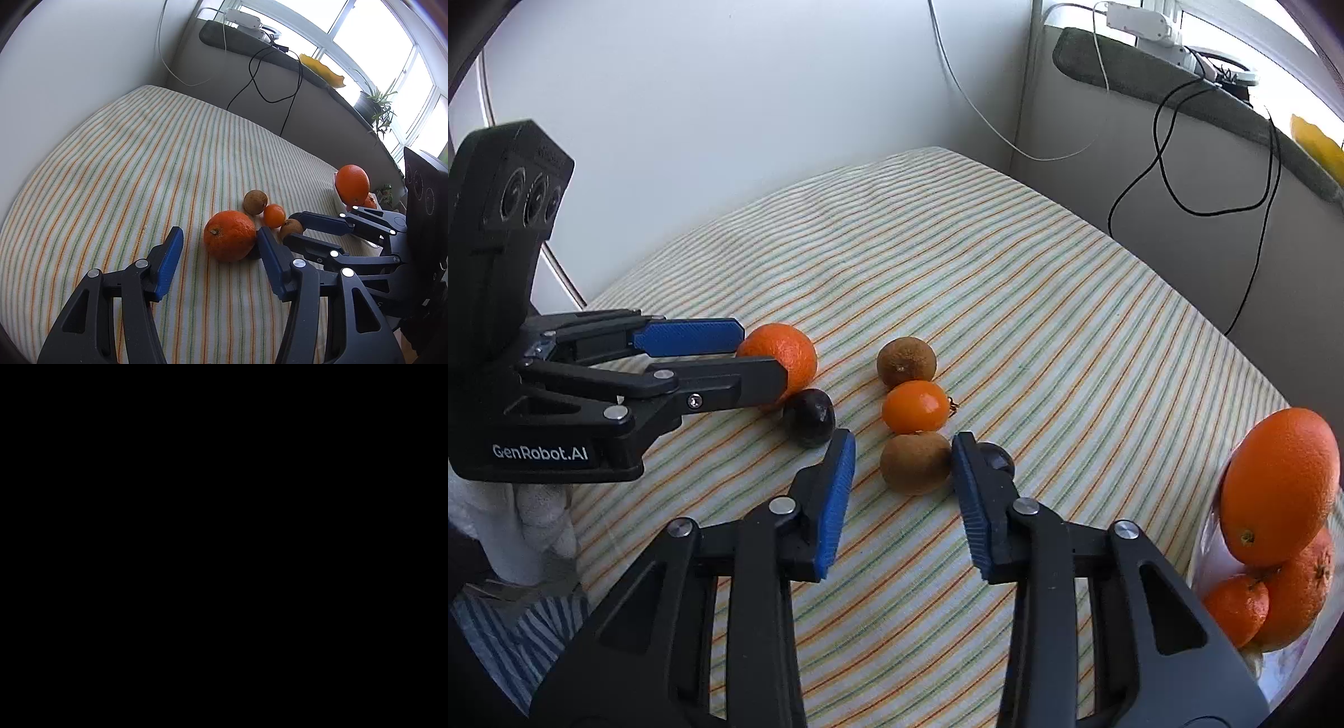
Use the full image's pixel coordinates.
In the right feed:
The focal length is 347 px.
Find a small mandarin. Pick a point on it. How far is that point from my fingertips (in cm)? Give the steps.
Where the fingertips would meet: pixel (901, 450), depth: about 12.9 cm
Small mandarin: pixel (916, 406), depth: about 13.6 cm
Forward = object depth - fingertip depth = 13.6 - 12.9 = 0.7 cm
Right of the fingertips: about 0.6 cm
Down from the fingertips: about -1.6 cm
Distance = sqrt(forward^2 + right^2 + down^2) = sqrt(0.7^2 + 0.6^2 + (-1.6)^2) = 1.8 cm
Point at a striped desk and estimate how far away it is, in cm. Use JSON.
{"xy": [1036, 313], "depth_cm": 19.0}
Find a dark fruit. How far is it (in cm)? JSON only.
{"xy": [811, 418], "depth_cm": 13.3}
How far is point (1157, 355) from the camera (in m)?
0.170
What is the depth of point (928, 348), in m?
0.156
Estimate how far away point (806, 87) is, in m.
0.233
